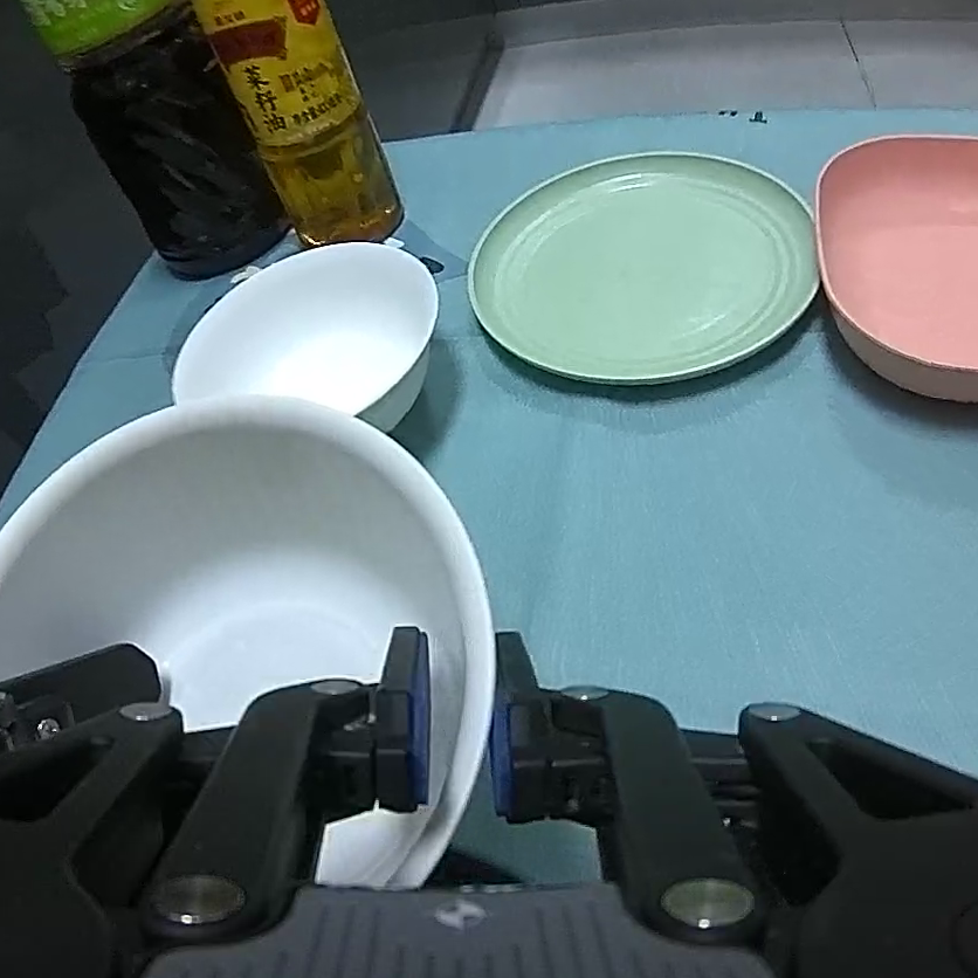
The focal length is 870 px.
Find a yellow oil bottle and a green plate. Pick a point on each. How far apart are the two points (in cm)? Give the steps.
Yellow oil bottle: at (288, 74), depth ≈ 34.0 cm
Green plate: at (641, 267), depth ≈ 34.5 cm
Difference in the image plane ≈ 16.8 cm
Depth difference = 34.5 - 34.0 = 0.5 cm
Straight-line distance = √(difference in the image plane² + depth difference²) = √(16.8² + 0.5²) = 16.8 cm
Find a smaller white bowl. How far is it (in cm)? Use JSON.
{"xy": [311, 343], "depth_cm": 34.6}
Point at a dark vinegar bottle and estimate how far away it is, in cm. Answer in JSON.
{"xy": [130, 74], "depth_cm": 35.3}
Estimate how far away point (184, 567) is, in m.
0.169
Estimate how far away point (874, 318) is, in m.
0.294
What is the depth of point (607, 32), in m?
1.582
